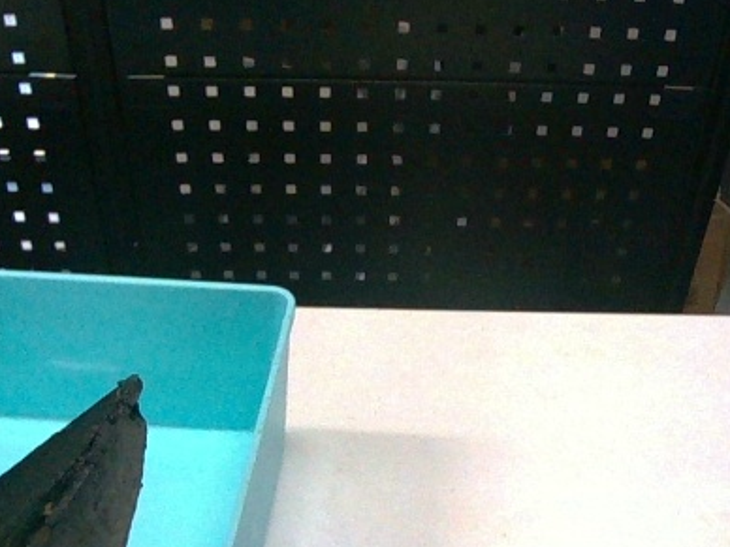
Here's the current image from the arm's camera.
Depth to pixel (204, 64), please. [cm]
I'd estimate 73.1 cm.
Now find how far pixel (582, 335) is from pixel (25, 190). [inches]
The distance is about 23.6 in.
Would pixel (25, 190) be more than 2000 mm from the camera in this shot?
No
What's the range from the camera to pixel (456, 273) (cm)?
Maybe 87.1 cm.
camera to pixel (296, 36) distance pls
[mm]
The depth is 716 mm.
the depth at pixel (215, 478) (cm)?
That's 42.9 cm.
